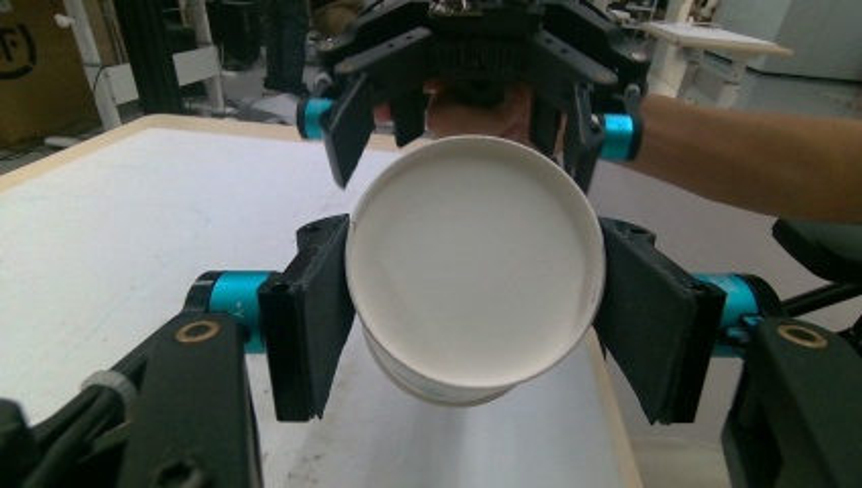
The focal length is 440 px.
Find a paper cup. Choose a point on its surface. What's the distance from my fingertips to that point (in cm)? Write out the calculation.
Where the fingertips would meet: pixel (468, 273), depth ≈ 11.4 cm
Paper cup: pixel (476, 249), depth ≈ 9.7 cm
Ahead = object depth − fingertip depth = 9.7 − 11.4 = -1.7 cm
Right of the fingertips ≈ 0.0 cm
Down from the fingertips ≈ -0.6 cm
Distance = √(ahead² + right² + down²) = √((-1.7)² + 0.0² + (-0.6)²) = 1.8 cm
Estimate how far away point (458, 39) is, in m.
0.19
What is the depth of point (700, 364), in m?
0.07
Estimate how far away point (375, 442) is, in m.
0.22
